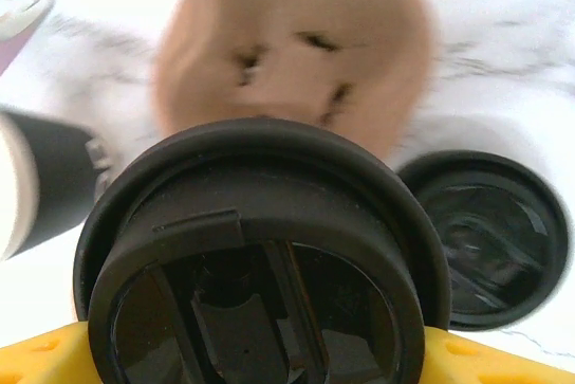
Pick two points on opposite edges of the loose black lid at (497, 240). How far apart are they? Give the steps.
Real size ≈ 8.1 cm
Opposite edges: (467, 151), (523, 316)
Apparent size = sqrt((523 - 467)^2 + (316 - 151)^2) = 174 px
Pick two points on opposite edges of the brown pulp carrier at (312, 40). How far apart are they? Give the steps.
Real size ≈ 10.9 cm
Opposite edges: (169, 25), (434, 54)
Apparent size = sqrt((434 - 169)^2 + (54 - 25)^2) = 267 px
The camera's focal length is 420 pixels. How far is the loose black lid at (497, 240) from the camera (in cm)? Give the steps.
Depth = focal length * real size / apparent size = 420 * 8.1 / 174 = 19.6 cm
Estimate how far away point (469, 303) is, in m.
0.20
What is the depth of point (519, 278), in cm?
19.3
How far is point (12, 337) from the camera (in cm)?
31.3
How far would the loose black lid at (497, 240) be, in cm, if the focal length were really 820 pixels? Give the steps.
Depth = focal length * real size / apparent size = 820 * 8.1 / 174 = 38.2 cm
